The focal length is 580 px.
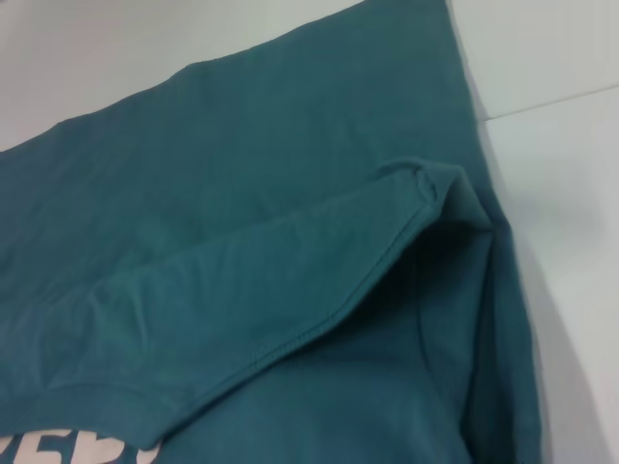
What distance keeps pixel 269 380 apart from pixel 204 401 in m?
0.03

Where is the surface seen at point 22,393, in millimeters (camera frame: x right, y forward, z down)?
(-167, 338, 91)

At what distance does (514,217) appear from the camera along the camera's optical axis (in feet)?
0.90

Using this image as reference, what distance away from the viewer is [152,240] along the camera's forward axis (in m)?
0.38

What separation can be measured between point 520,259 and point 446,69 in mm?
155

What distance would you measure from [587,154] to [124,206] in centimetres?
30.1

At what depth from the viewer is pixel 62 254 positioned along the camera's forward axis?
41.4 centimetres

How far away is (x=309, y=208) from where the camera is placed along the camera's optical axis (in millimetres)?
320

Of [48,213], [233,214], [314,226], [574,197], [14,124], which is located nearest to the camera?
[574,197]

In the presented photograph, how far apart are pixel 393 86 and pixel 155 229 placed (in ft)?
0.59

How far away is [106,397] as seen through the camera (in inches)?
12.02

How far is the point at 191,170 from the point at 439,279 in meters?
0.22

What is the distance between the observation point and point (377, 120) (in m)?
0.36

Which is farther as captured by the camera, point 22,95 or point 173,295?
point 22,95

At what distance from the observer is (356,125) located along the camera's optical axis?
0.36 metres

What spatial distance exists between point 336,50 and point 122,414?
0.938 ft

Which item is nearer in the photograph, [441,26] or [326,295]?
[326,295]

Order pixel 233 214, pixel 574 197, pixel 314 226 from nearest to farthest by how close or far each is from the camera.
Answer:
pixel 574 197 < pixel 314 226 < pixel 233 214

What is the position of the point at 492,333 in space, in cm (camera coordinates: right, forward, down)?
(7.2, 24.0, 4.0)

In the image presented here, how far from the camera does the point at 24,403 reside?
33.2cm

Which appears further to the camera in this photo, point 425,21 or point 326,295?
point 425,21

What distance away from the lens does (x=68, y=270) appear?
0.40 meters

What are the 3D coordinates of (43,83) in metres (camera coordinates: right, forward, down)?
(-0.302, 0.657, -0.168)
